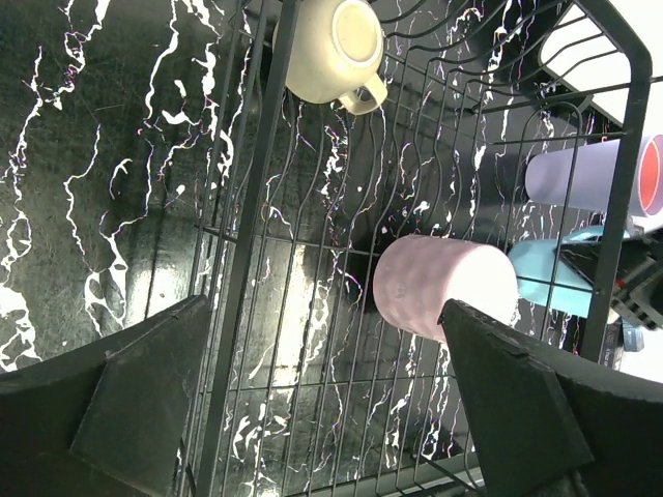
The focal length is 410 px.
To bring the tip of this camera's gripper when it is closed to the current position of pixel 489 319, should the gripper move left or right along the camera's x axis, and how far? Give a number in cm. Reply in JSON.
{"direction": "right", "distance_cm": 4.8}

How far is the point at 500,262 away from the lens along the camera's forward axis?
31.4 cm

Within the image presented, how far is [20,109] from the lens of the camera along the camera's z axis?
0.746 feet

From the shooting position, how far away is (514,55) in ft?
1.512

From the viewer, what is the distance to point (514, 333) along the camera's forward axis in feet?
0.347

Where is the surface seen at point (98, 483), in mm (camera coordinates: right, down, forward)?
(-46, 45, 78)

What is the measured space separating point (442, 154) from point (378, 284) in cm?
15.9

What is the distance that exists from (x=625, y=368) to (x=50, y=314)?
859mm

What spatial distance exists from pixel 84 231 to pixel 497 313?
0.989ft

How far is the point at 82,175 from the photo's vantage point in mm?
248

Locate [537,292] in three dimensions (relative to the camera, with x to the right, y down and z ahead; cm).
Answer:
(22.6, 4.4, 44.4)

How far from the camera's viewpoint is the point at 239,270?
200 millimetres

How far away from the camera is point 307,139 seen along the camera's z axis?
330 millimetres

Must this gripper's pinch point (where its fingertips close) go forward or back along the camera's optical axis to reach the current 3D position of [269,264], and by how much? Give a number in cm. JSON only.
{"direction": "forward", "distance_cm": 17.6}

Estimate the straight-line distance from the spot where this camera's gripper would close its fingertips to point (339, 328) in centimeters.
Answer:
22.9

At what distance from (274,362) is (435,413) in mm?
229

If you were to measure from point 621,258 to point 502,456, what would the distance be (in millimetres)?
344

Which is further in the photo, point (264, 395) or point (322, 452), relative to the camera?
point (322, 452)

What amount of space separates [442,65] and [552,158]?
0.620ft

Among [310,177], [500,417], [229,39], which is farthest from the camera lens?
[310,177]

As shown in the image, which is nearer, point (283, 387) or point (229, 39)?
point (229, 39)

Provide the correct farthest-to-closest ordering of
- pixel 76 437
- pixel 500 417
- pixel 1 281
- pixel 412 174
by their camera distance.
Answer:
pixel 412 174 → pixel 1 281 → pixel 500 417 → pixel 76 437

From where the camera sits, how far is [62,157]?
241 millimetres

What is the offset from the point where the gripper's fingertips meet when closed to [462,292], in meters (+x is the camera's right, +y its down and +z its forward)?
(0.096, 0.010, 0.144)

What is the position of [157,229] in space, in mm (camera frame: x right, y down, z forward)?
(-120, -16, 276)

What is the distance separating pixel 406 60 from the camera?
14.72 inches

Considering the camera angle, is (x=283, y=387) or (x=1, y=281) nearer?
(x=1, y=281)
